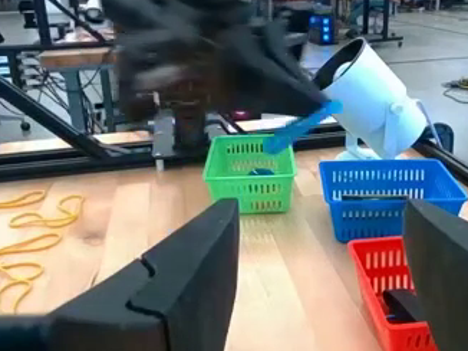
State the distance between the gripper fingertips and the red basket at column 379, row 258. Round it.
about 33 cm
